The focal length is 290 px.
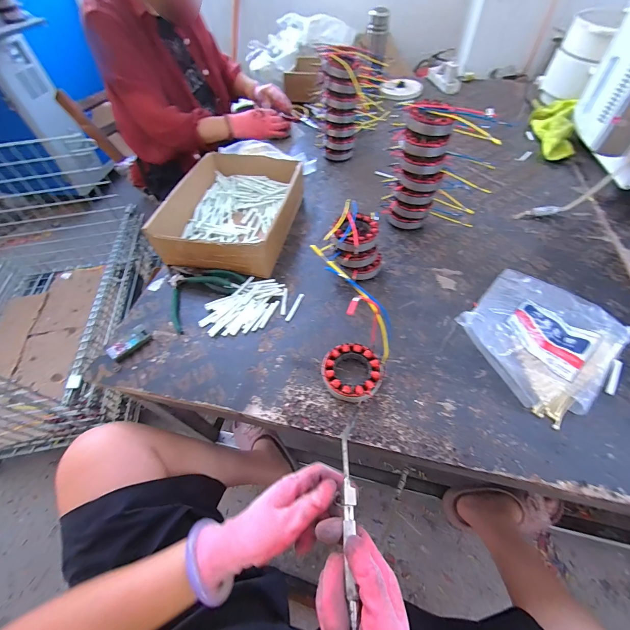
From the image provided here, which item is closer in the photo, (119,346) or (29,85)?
(119,346)

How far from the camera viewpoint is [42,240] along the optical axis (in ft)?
3.756

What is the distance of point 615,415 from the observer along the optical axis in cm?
39.7

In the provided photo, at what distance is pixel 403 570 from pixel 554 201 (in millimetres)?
985

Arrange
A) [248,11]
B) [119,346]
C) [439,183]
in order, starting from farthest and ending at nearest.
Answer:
[248,11], [439,183], [119,346]

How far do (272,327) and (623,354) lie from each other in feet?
1.819

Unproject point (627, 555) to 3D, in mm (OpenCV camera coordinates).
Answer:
(766, 590, 709)

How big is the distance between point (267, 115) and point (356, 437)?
0.893m

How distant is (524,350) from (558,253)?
0.933 ft

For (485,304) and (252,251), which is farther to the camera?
(252,251)

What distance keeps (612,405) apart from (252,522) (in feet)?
1.633

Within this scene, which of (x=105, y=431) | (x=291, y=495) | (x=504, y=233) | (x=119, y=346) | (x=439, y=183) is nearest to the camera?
(x=291, y=495)

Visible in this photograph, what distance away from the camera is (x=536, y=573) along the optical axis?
0.447m

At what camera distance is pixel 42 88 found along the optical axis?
4.361ft

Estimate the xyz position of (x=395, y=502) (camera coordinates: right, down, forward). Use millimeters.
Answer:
(225, 526, 811)

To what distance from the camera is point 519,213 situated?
26.01 inches

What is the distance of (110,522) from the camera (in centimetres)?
36.1

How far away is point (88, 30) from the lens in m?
0.672

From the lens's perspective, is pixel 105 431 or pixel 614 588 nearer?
pixel 105 431

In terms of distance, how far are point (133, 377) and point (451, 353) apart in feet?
1.670

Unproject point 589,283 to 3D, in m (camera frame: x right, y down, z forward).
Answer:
(0.512, -0.059, 0.540)

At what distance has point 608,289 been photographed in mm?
528

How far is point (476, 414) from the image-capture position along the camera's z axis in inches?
16.11
